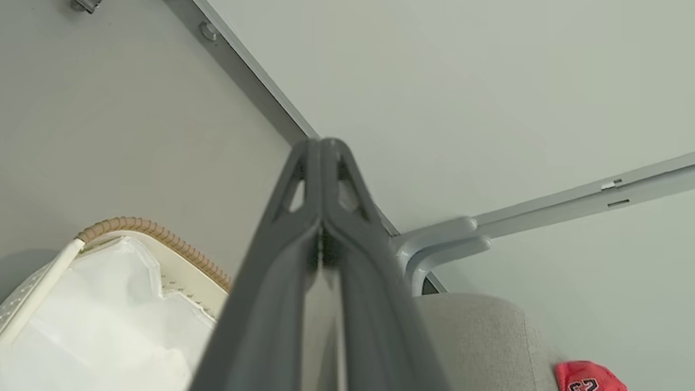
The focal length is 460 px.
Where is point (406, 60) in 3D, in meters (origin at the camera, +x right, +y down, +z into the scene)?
(0.102, -0.229, 0.771)

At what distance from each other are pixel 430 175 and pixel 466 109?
6.56 inches

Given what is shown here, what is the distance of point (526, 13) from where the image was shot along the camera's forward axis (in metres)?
0.691

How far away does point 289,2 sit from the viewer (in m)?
0.726

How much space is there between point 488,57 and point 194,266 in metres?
0.561

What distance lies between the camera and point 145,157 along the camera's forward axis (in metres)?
0.651

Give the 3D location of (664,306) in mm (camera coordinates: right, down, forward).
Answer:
(716, 249, 1091)

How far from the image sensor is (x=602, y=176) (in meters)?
0.882

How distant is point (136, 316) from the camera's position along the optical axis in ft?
1.598

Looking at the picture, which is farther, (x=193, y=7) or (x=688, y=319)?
(x=688, y=319)

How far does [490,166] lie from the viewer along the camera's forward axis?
2.959 feet

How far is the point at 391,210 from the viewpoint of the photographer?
1019 mm

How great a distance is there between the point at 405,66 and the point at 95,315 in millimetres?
593

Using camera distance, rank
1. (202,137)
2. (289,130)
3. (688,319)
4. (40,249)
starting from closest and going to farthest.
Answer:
(40,249)
(202,137)
(289,130)
(688,319)

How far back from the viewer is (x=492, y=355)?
2.237 feet

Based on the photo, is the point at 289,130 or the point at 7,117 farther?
the point at 289,130

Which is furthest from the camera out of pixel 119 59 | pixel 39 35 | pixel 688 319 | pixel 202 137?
pixel 688 319

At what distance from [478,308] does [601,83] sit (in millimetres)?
410

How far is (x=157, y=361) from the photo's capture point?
50.1 cm

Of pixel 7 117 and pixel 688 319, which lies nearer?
pixel 7 117

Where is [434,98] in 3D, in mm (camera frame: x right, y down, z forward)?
(154, -173, 816)

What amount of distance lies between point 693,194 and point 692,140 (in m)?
0.127

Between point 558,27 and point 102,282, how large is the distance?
71.2 centimetres
